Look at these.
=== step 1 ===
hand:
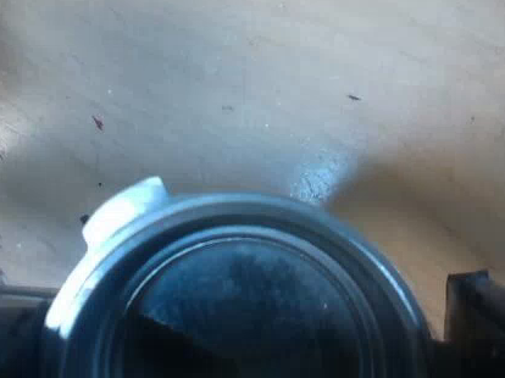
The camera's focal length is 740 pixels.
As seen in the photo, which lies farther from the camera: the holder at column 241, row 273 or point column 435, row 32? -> Point column 435, row 32.
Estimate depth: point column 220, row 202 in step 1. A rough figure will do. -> Around 113 mm.
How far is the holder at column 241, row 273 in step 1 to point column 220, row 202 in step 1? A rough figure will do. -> Around 13 mm.
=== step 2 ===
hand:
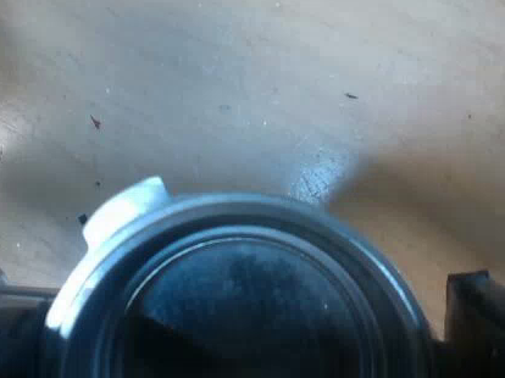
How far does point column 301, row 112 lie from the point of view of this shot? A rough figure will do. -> Around 274 mm.
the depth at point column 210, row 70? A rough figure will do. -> Around 282 mm.
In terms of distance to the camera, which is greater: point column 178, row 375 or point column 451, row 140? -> Point column 451, row 140.
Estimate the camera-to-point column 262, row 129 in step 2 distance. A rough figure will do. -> Around 278 mm.
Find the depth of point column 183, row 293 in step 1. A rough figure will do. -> Around 118 mm.
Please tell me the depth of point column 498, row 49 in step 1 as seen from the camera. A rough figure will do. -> Around 258 mm.
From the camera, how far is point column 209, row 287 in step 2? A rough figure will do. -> Around 120 mm.
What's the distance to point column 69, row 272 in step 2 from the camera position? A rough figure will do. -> Around 300 mm.
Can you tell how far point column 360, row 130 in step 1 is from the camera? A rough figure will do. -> Around 270 mm.
